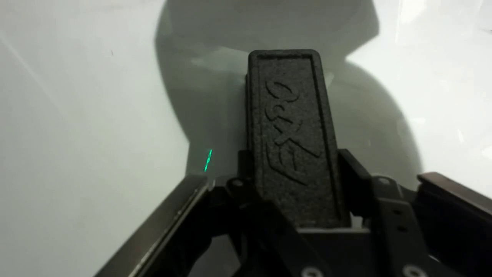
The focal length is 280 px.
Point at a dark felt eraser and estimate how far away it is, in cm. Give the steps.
Pixel: (294, 127)
Edge pixels: (247, 147), (334, 132)
Span in pixels = √((334 − 247)² + (147 − 132)²) = 88 px
Physical span ≈ 4.9 cm
Depth = focal length × physical span ÷ span in pixels = 280 × 4.9 ÷ 88 = 15.6 cm
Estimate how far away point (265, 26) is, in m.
0.254
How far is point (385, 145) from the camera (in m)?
0.205
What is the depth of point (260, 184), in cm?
13.9
